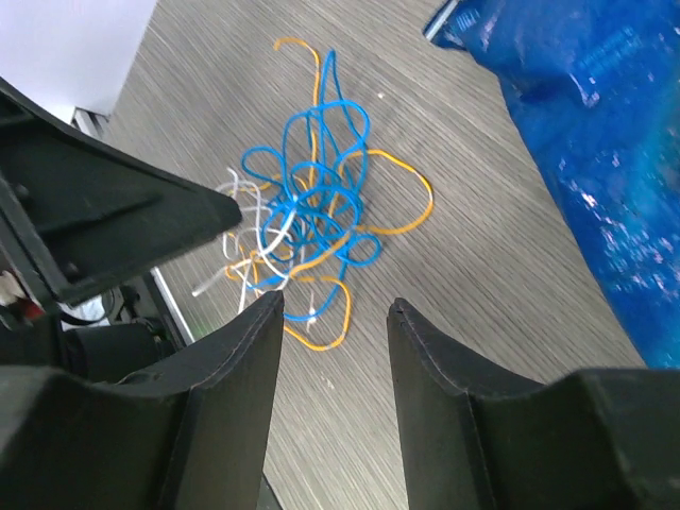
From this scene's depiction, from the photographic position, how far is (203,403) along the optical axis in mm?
65

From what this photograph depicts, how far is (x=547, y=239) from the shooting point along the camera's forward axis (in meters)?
0.17

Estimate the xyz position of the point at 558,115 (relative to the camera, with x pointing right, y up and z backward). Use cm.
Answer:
(7.3, 4.7, -13.9)

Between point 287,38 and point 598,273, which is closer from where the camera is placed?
point 598,273

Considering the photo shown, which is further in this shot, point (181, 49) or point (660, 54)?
point (181, 49)

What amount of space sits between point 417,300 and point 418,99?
98 millimetres

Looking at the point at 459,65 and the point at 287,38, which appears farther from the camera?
the point at 287,38

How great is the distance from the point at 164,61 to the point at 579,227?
1.149 feet

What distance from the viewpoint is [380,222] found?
214 millimetres

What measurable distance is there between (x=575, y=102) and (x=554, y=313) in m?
0.08

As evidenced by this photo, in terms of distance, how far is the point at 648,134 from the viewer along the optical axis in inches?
4.86

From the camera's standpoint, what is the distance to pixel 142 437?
52mm

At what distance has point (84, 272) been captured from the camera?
5.69 inches

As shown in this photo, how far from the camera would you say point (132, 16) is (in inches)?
16.51

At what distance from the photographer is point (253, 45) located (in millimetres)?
281

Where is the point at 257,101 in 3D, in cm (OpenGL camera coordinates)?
(-5.6, 10.2, -27.6)

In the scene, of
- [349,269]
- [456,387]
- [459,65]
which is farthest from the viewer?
[349,269]

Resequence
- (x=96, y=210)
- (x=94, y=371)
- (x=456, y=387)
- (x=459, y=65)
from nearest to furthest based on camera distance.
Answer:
(x=456, y=387)
(x=96, y=210)
(x=459, y=65)
(x=94, y=371)

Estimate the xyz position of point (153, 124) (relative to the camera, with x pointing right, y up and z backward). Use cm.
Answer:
(-16.2, 11.2, -35.7)

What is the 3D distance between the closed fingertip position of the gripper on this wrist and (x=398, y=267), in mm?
66

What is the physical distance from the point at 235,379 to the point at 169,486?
0.084 ft

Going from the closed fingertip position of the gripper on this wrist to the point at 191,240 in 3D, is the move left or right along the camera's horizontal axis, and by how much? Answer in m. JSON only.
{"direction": "left", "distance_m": 0.059}

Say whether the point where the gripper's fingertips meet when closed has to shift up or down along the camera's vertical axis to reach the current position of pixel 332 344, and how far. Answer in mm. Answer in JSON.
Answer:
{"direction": "down", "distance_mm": 32}

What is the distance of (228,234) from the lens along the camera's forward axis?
289 millimetres

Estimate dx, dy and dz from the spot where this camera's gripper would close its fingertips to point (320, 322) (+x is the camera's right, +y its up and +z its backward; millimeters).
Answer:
(-9, -20, -87)

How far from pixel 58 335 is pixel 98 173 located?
15.1 cm

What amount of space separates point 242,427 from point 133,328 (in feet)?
0.84
